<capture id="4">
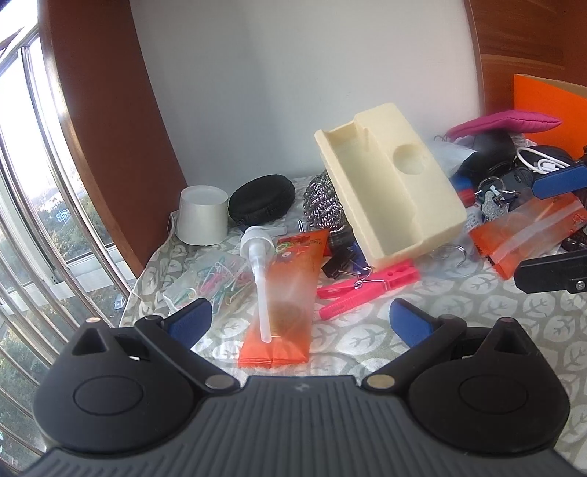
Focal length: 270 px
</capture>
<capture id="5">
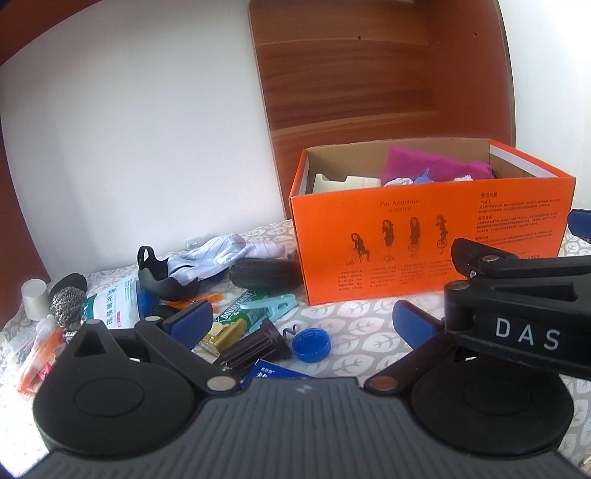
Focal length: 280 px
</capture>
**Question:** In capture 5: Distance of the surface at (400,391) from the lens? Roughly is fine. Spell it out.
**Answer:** sixty-one millimetres

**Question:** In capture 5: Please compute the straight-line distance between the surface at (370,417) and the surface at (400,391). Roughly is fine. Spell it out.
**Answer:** fourteen millimetres

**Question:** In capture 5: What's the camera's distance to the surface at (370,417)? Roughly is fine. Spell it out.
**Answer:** fifty-one millimetres

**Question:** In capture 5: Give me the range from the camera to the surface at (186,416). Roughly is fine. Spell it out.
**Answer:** forty-nine millimetres

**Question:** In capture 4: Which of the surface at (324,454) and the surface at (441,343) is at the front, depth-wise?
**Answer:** the surface at (324,454)

